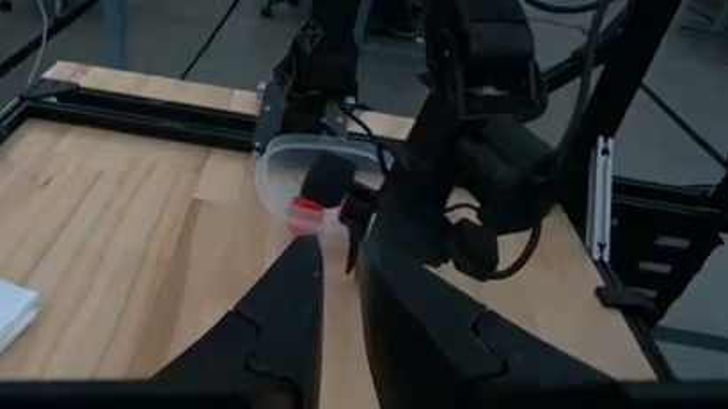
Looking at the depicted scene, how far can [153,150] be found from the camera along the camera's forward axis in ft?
2.306

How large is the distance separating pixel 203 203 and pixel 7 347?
258 millimetres

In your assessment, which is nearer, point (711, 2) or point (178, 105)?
point (178, 105)

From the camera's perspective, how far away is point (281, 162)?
2.362 ft

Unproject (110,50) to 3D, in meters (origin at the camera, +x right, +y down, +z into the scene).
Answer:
(-1.137, -0.688, 2.421)

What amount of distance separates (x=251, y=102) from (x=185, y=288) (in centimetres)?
39.4

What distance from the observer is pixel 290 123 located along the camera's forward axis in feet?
2.410

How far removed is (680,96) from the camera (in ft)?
12.589

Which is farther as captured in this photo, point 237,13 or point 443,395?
point 237,13

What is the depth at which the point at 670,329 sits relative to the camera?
2040 millimetres

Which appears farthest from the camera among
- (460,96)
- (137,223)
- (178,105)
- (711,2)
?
(711,2)

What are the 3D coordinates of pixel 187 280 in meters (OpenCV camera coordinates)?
(-0.170, 0.073, 0.540)

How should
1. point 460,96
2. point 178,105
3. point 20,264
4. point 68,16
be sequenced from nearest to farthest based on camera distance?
point 460,96 < point 20,264 < point 178,105 < point 68,16

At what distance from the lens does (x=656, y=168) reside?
9.698 feet

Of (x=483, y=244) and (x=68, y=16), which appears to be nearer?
(x=483, y=244)

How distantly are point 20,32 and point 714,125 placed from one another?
12.832 ft

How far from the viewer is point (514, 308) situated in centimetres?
61.4

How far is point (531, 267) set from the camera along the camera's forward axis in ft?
2.224

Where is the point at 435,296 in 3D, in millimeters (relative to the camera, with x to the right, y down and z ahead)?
(10, 13, 82)

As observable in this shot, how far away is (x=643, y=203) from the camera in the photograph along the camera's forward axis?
813 millimetres

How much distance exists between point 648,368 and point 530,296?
0.397 ft

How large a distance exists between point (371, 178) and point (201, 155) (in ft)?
0.717

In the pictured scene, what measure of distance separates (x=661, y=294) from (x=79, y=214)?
777 mm
